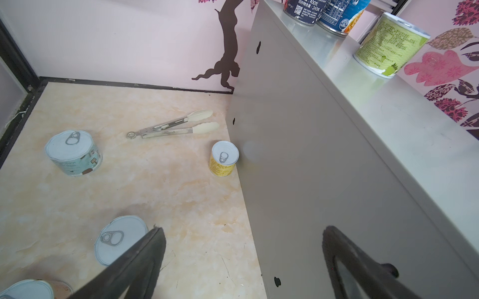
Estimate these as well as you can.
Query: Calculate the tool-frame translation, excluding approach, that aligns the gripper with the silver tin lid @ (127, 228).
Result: left: 0.198 metres, down: 0.170 metres
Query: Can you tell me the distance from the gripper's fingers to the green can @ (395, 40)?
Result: ~0.321 metres
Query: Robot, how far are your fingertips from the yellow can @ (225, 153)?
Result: ~0.359 metres
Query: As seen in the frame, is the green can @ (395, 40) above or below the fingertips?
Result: above
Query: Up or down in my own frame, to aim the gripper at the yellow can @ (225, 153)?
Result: down
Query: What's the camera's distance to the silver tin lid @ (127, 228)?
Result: ~0.292 metres
